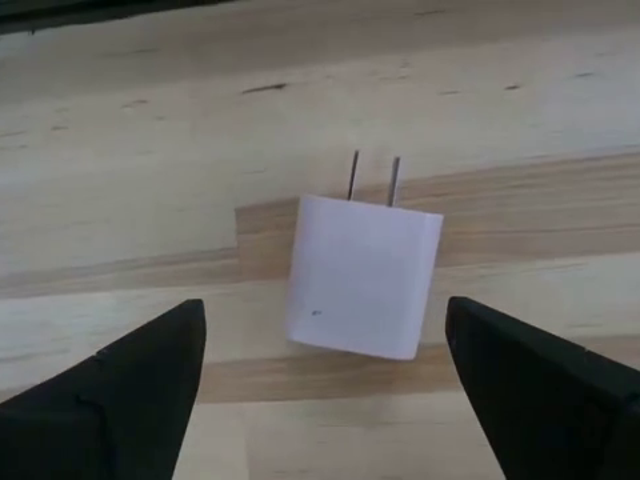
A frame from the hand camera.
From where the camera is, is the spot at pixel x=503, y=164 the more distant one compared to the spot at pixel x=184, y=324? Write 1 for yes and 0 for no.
1
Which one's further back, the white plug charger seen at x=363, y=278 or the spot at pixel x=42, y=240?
The spot at pixel x=42, y=240
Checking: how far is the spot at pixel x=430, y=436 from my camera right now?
~157 mm
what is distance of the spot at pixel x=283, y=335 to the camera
~156 mm
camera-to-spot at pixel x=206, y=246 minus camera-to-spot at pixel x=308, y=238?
~28 mm
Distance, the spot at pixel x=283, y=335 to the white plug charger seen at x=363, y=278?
~46 mm
